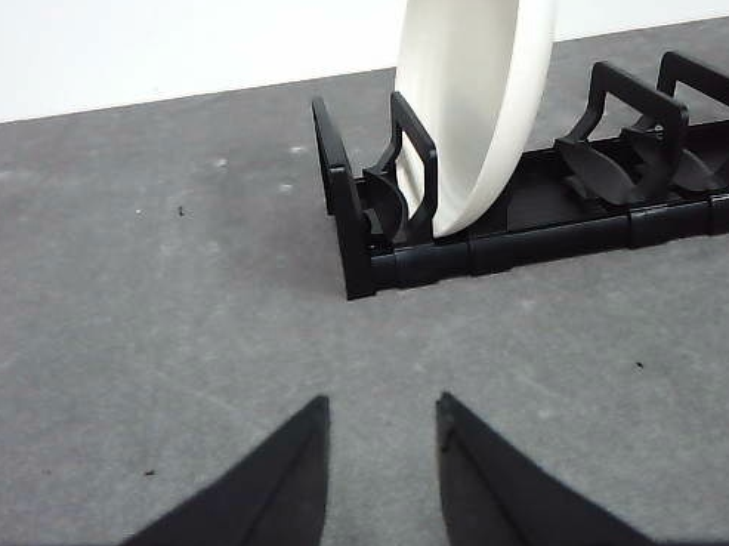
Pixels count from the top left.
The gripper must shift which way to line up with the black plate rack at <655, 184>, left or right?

Right

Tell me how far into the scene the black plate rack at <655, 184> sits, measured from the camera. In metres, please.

Approximately 0.375m

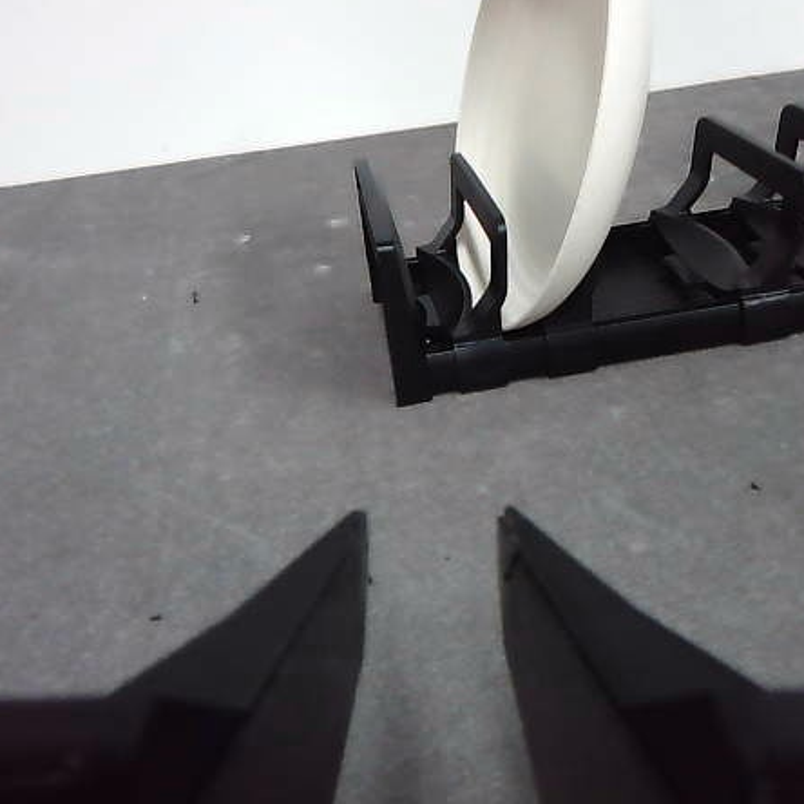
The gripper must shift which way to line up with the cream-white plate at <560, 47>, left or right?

Right

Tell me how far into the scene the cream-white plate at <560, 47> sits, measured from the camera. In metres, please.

Approximately 0.391m

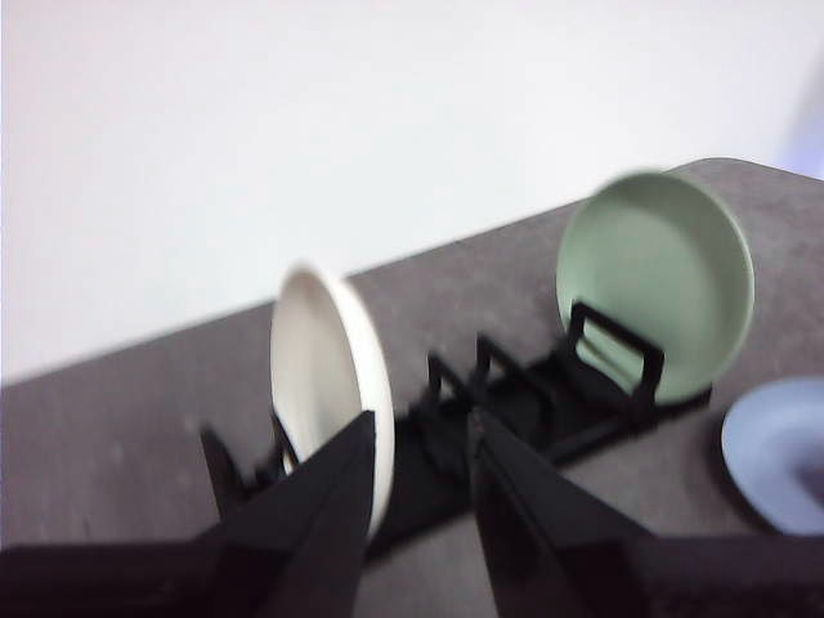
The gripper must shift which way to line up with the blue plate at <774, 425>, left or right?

Right

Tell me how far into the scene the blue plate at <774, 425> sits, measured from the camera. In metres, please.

Approximately 0.472m

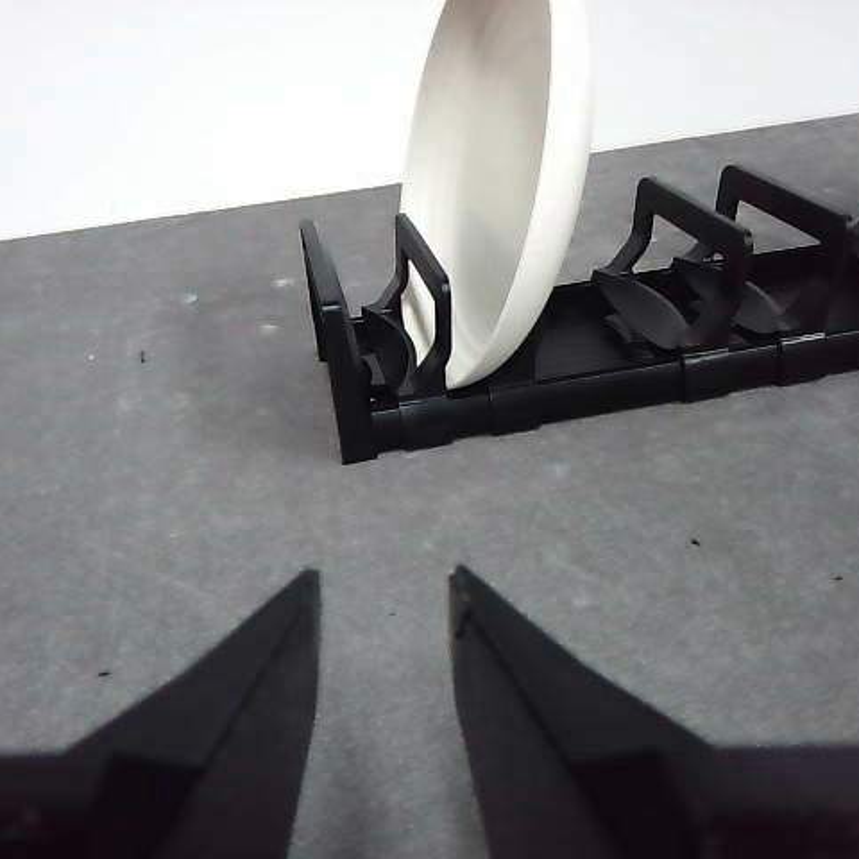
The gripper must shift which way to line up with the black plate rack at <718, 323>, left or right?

Right

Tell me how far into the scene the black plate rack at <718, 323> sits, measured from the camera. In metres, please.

Approximately 0.376m

